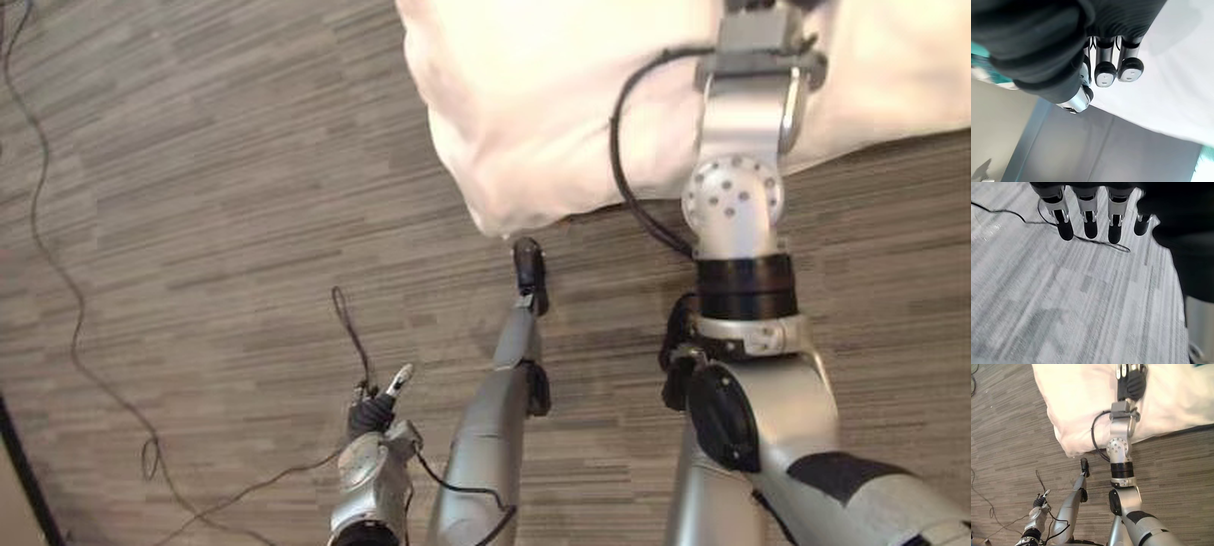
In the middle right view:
**Question:** What's nearer the camera in this picture, the spot at column 1126, row 185 or the spot at column 1100, row 281? Tell me briefly.
**Answer:** It's the spot at column 1126, row 185.

**Question:** If you stretched a string from the spot at column 1119, row 268 straight to the spot at column 1093, row 346, how long would it be? Roughly is fine. Tell me briefly.
**Answer:** Somewhere around 33 centimeters.

**Question:** Estimate how far from the lens the spot at column 1093, row 346 is. Roughly is fine. Tell me briefly.
**Answer:** Its depth is about 51 centimeters.

**Question:** camera to the spot at column 1187, row 238 distance pls
Roughly is fine. Tell me briefly.
**Answer:** The spot at column 1187, row 238 sits about 6 centimeters away.

**Question:** Next: the spot at column 1025, row 356 or the spot at column 1139, row 345, which is closer to the camera? Tell me briefly.
**Answer:** That would be the spot at column 1025, row 356.

**Question:** Quick one: depth of the spot at column 1119, row 268? Roughly is fine. Tell me briefly.
**Answer:** Looks like 69 centimeters.

**Question:** How far apart, point to point, are the spot at column 1139, row 345 and the spot at column 1187, row 238? Roughly is fine. Tell me briefly.
**Answer:** Best guess: 55 centimeters.

**Question:** Taking depth into account, what's the distance between the spot at column 1025, row 356 and the spot at column 1126, row 185? Roughly is fine. Tell me briefly.
**Answer:** Estimated: 51 centimeters.

